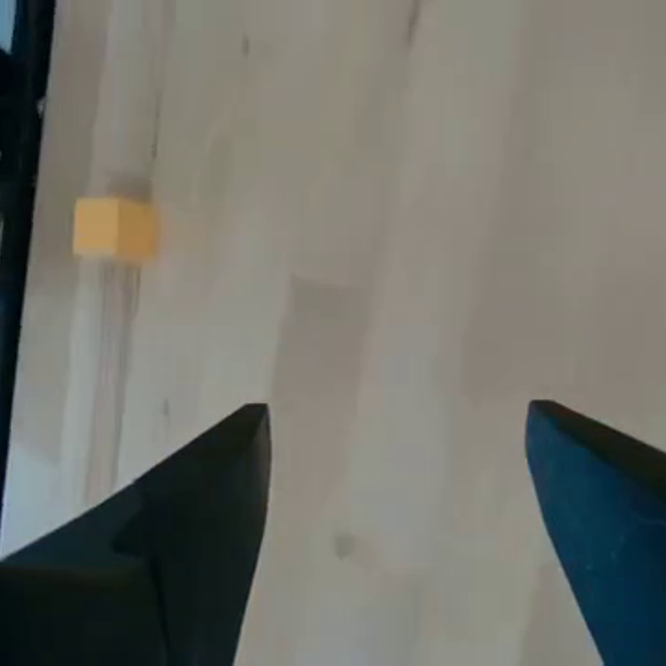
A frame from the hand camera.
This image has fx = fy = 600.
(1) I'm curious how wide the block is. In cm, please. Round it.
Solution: I'd estimate 4 centimetres.
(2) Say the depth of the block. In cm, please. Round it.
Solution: About 31 centimetres from the camera.
